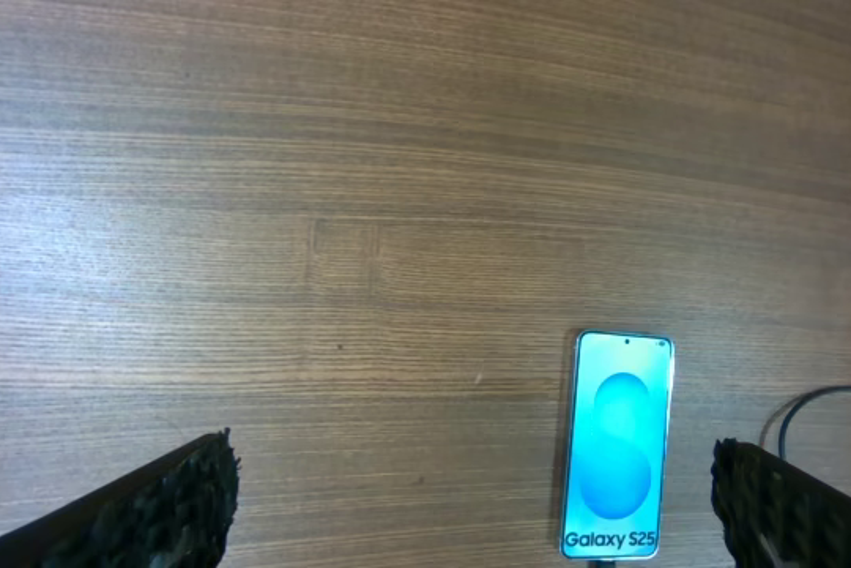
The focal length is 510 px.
The straight-line distance between the gripper tips and the phone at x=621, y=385 is 26 cm.
